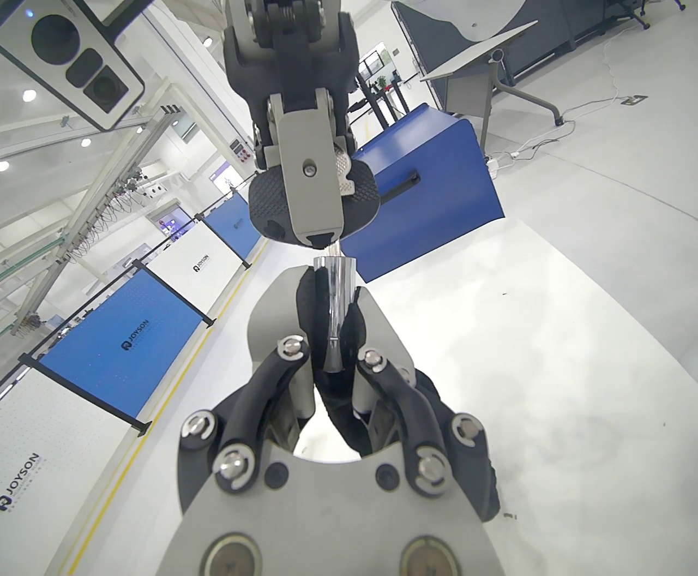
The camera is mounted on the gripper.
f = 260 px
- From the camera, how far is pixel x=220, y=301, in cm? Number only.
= 385.8
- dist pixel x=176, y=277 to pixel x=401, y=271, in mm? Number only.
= 3533
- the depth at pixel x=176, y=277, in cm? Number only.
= 338.3
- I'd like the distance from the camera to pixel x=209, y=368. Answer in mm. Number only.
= 2522
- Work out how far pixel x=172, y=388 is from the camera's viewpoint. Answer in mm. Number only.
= 2762
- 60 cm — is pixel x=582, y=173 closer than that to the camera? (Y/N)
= N
